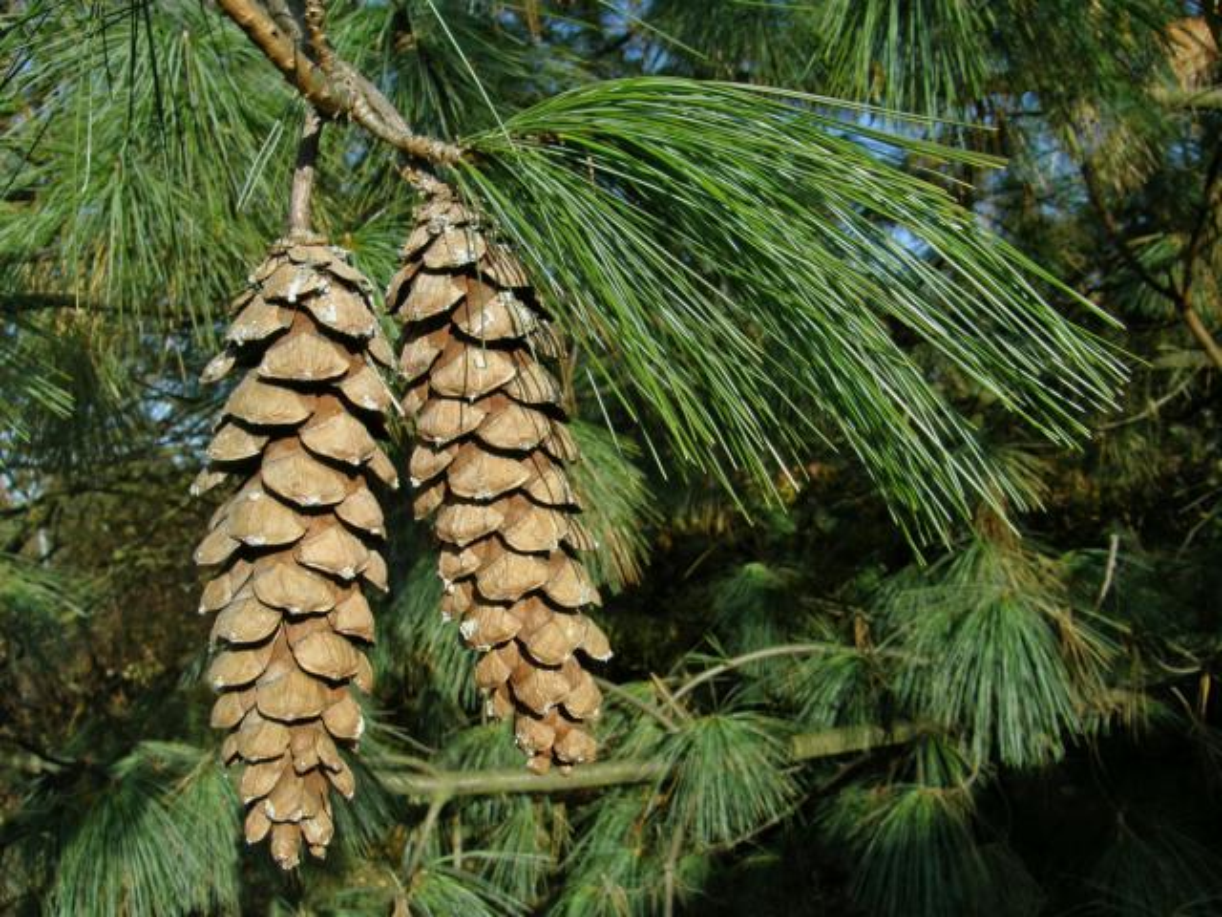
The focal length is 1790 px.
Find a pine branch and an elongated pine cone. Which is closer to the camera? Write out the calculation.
Pine branch: pixel (631, 768), depth ≈ 120.7 cm
Elongated pine cone: pixel (298, 539), depth ≈ 55.8 cm
Compare the depths: 55.8 < 120.7
Closer: elongated pine cone
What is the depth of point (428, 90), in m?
0.81
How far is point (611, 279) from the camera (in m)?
0.58
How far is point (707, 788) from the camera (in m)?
1.13
